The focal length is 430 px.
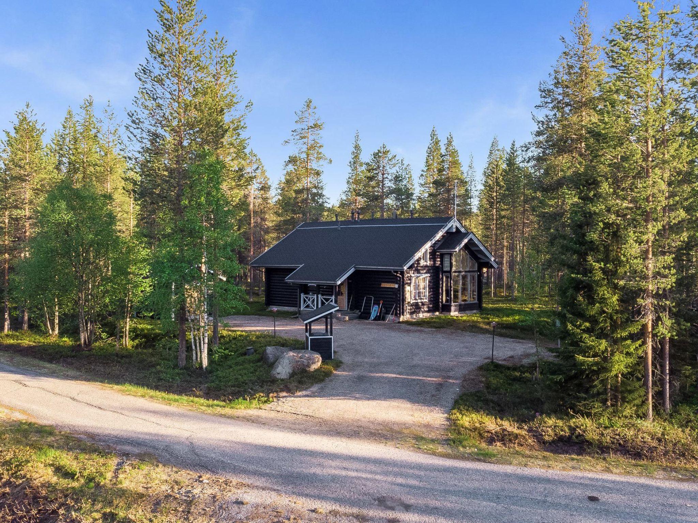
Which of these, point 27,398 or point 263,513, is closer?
point 263,513

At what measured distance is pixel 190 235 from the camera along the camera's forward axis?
16.9 meters

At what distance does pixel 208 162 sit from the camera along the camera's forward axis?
16.7 metres

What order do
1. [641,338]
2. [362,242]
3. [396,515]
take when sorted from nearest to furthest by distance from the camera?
[396,515], [641,338], [362,242]

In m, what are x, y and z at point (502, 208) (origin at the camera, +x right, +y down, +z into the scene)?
(15.76, -5.43, 44.06)

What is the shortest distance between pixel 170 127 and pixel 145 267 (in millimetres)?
6782

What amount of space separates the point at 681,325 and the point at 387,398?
8.16 meters

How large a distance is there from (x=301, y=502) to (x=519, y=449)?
5309 millimetres

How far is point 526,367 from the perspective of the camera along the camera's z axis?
1590 centimetres

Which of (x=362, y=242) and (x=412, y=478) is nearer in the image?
(x=412, y=478)

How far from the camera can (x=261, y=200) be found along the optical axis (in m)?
50.3

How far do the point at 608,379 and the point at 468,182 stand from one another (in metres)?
55.4

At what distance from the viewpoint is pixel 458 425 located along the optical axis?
1062 centimetres

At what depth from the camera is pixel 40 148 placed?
28.9 meters

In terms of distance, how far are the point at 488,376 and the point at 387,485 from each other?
28.4 ft

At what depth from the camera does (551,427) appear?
34.2 ft

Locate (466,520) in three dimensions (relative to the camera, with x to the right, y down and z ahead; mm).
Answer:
(1660, 3659, 6066)

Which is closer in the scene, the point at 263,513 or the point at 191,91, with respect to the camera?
the point at 263,513

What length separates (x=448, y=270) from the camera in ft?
93.0

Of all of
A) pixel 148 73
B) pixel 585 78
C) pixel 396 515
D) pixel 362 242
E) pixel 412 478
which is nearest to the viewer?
pixel 396 515

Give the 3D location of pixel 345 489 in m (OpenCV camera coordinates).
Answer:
(-0.06, 3.71, 6.98)

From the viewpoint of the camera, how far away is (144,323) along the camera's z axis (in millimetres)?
26281

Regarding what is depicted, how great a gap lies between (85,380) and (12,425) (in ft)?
19.2
